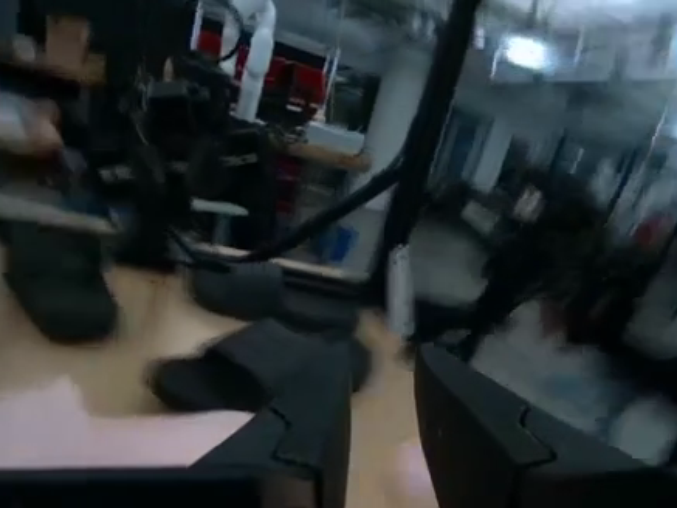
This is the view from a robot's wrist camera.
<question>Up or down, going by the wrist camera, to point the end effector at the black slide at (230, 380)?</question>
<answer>down</answer>
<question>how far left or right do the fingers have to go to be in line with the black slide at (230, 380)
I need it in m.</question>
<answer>0.104 m left</answer>
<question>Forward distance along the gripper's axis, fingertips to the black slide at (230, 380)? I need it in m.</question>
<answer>roughly 0.279 m</answer>
